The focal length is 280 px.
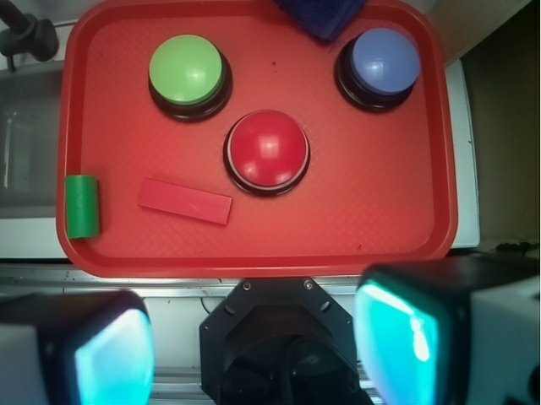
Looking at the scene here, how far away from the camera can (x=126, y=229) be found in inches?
10.91

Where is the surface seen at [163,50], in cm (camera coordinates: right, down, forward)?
(-9.0, -15.1, 26.2)

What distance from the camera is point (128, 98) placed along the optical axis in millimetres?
285

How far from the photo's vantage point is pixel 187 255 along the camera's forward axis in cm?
27.8

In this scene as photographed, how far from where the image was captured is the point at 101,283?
27.7 centimetres

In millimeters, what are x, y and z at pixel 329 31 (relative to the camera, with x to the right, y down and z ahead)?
(75, -182, 280)

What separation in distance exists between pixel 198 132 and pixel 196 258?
129 mm

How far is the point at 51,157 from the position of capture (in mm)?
281

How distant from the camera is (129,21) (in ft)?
0.949

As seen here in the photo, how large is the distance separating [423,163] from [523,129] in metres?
0.098

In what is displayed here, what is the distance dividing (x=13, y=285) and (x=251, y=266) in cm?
25.6

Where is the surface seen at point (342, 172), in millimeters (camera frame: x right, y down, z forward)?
(89, -35, 288)

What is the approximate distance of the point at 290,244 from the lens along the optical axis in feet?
0.926

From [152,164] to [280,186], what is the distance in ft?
0.433

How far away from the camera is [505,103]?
0.258m

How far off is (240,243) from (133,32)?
255 millimetres

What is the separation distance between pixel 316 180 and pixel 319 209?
3.1 centimetres

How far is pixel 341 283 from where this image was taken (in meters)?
0.283
